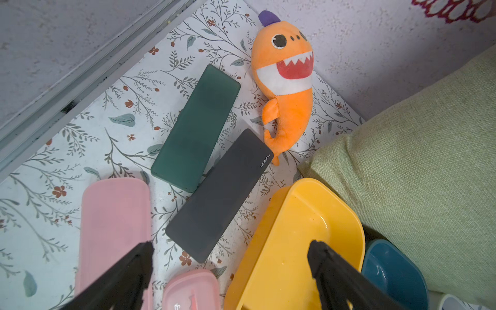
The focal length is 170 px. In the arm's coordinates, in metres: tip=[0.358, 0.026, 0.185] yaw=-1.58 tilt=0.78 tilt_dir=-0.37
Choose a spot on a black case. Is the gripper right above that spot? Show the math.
Black case: at (197, 227)
Going straight down, the gripper lands at: (198, 220)
Error right in the picture ~ -0.001 m
Error up in the picture ~ -0.008 m
Picture right, in the arm's axes = (cos(yaw), sin(yaw)) = (cos(-1.58), sin(-1.58)) = (-0.009, -1.000)
Picture up, in the arm's axes = (-sin(yaw), cos(yaw)) = (1.000, -0.009)
Move = error right * picture right + error up * picture up = -0.001 * (-0.009, -1.000) + (-0.008) * (1.000, -0.009) = (-0.008, 0.001) m
Goal = tip + move = (0.358, 0.026) + (-0.008, 0.001) = (0.350, 0.027) m
Length of the move = sqrt((-0.008)**2 + 0.001**2) = 0.008 m
Lined up (within 0.02 m)? 0.008 < 0.02, so yes
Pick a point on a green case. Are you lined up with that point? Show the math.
Green case: at (183, 157)
Going straight down, the gripper lands at: (198, 220)
Error right in the picture ~ -0.026 m
Error up in the picture ~ 0.082 m
Picture right, in the arm's axes = (cos(yaw), sin(yaw)) = (cos(-1.58), sin(-1.58)) = (-0.009, -1.000)
Picture up, in the arm's axes = (-sin(yaw), cos(yaw)) = (1.000, -0.009)
Move = error right * picture right + error up * picture up = -0.026 * (-0.009, -1.000) + 0.082 * (1.000, -0.009) = (0.082, 0.025) m
Goal = tip + move = (0.358, 0.026) + (0.082, 0.025) = (0.440, 0.051) m
Length of the move = sqrt(0.082**2 + 0.025**2) = 0.086 m
Lined up (within 0.02 m)? 0.086 >= 0.02, so no
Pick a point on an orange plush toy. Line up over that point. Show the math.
Orange plush toy: at (281, 51)
Going straight down, the gripper lands at: (198, 220)
Error right in the picture ~ 0.106 m
Error up in the picture ~ 0.236 m
Picture right, in the arm's axes = (cos(yaw), sin(yaw)) = (cos(-1.58), sin(-1.58)) = (-0.009, -1.000)
Picture up, in the arm's axes = (-sin(yaw), cos(yaw)) = (1.000, -0.009)
Move = error right * picture right + error up * picture up = 0.106 * (-0.009, -1.000) + 0.236 * (1.000, -0.009) = (0.235, -0.108) m
Goal = tip + move = (0.358, 0.026) + (0.235, -0.108) = (0.593, -0.082) m
Length of the move = sqrt(0.235**2 + (-0.108)**2) = 0.259 m
Lined up before moving (within 0.02 m)? 0.259 >= 0.02, so no
